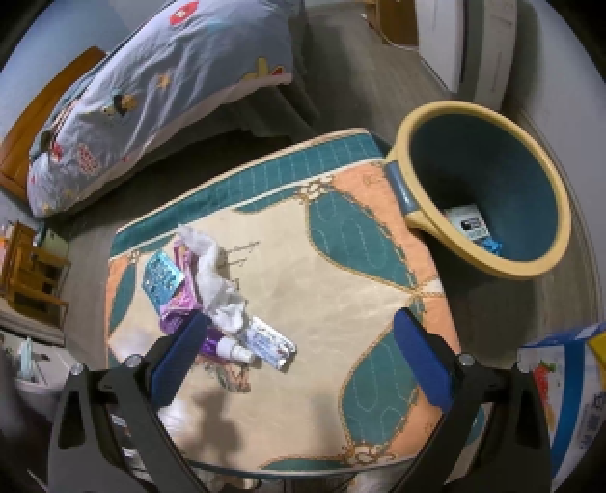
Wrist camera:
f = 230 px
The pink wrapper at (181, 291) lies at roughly 10.3 inches from the camera.
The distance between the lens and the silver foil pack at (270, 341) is 8.4 inches.
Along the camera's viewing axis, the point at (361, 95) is 26.3 inches out.
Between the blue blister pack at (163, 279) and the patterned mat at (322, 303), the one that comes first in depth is the patterned mat.
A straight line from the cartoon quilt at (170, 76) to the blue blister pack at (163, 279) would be 16.0 inches long.
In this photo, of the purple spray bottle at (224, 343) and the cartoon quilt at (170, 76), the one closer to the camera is the purple spray bottle.
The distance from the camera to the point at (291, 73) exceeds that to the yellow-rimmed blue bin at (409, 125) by 3.3 inches.
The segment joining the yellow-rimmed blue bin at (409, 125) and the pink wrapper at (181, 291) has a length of 13.8 inches.
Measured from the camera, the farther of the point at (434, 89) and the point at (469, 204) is the point at (434, 89).
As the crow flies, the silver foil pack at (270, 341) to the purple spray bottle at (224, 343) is 1.9 inches.
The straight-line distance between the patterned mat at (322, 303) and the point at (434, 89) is 35.0 inches.
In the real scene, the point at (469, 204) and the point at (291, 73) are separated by 16.2 inches, point to point.
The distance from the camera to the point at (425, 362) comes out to 2.9 inches.
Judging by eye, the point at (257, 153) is 26.3 inches from the camera.
